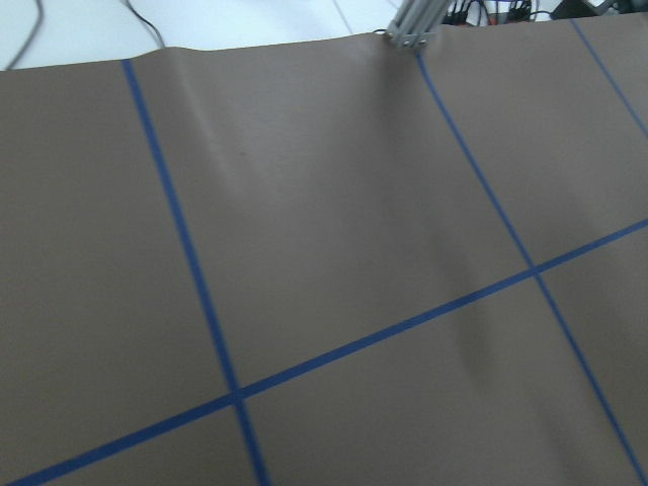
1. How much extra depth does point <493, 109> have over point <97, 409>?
about 27.8 centimeters
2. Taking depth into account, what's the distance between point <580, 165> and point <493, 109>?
about 14.0 centimeters
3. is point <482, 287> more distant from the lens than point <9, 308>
yes
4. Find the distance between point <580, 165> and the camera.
about 63.9 centimeters
